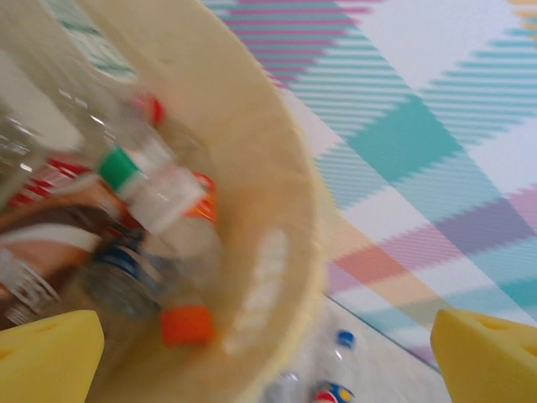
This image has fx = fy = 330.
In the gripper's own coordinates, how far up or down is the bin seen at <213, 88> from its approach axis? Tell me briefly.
About 4.1 cm up.
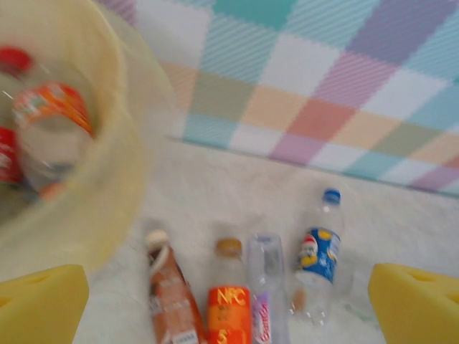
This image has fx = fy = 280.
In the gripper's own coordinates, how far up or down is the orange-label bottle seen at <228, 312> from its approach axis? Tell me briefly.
About 24.0 cm down.
